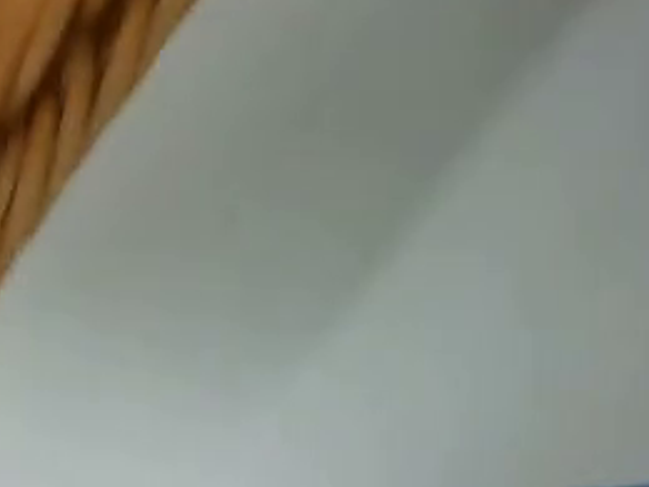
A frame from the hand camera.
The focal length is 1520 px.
the spot at (590, 83) camera depth - 24.7 cm
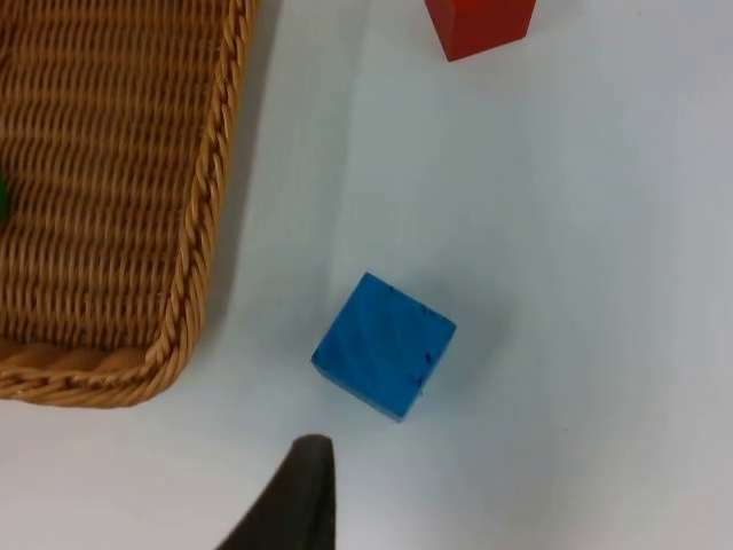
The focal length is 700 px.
the spot at (584, 362) camera depth - 35.8 cm
